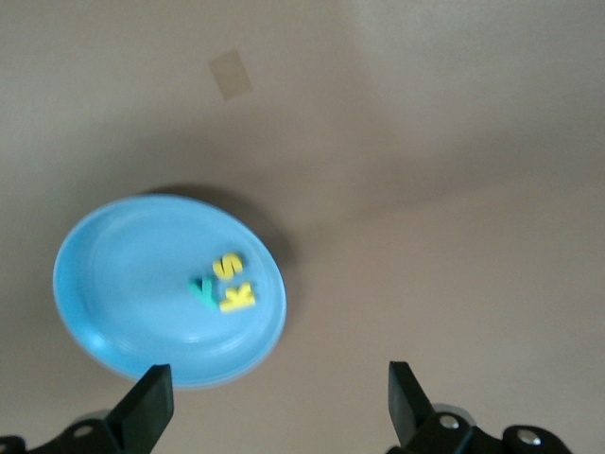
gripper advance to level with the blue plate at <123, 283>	0.170 m
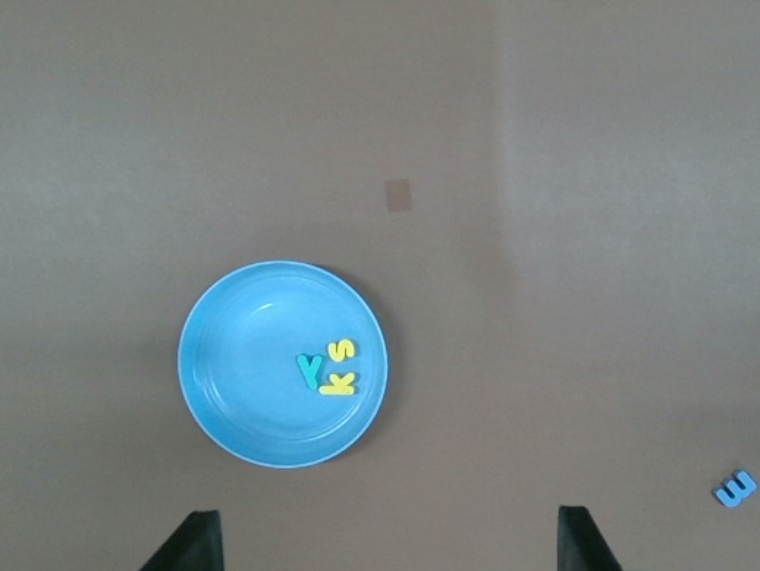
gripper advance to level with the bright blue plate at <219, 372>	0.387 m
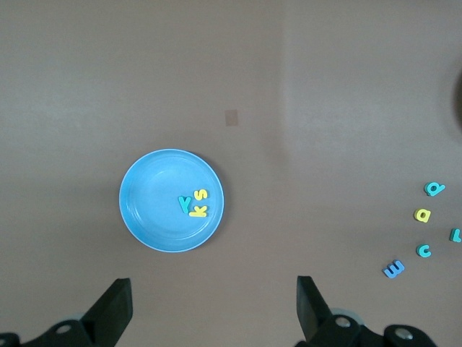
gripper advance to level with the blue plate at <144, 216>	0.382 m
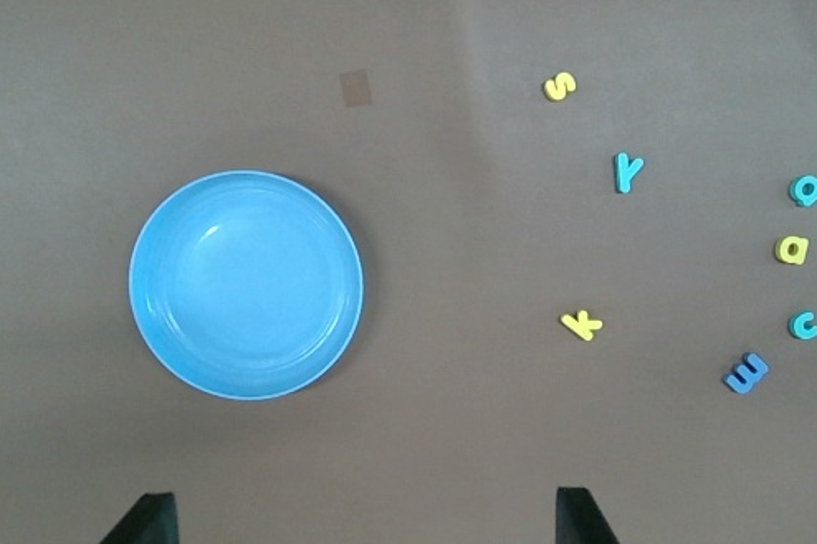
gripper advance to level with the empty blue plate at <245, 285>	0.404 m
